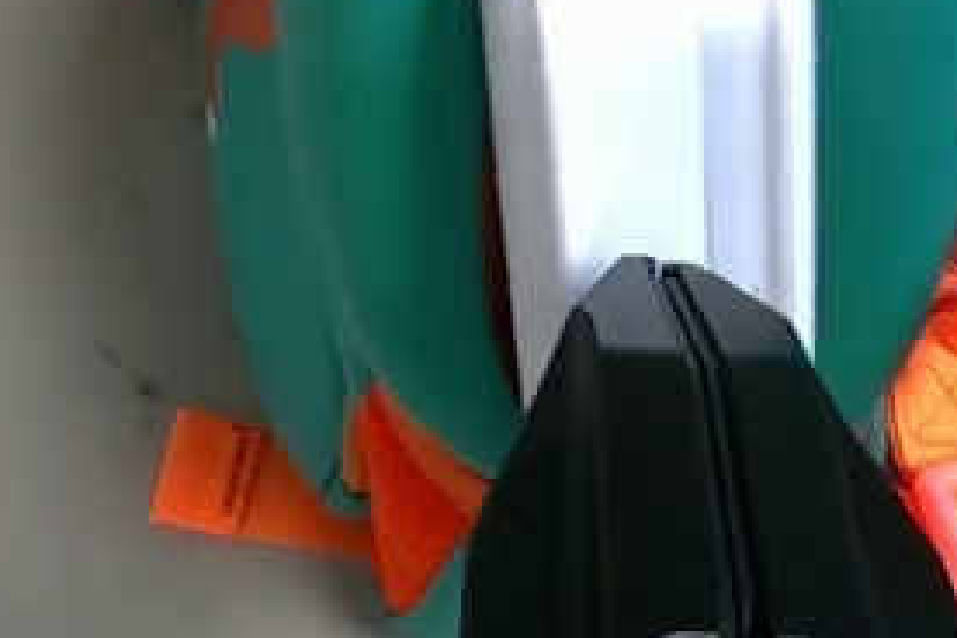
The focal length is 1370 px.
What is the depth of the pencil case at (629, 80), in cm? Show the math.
Real size: about 3.2 cm
Opposite edges: (491, 93), (813, 65)
Apparent size = sqrt((813 - 491)^2 + (93 - 65)^2) = 323 px
Depth = focal length * real size / apparent size = 1370 * 3.2 / 323 = 13.6 cm
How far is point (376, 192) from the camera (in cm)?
14.9
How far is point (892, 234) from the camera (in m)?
0.148
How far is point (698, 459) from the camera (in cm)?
9.6
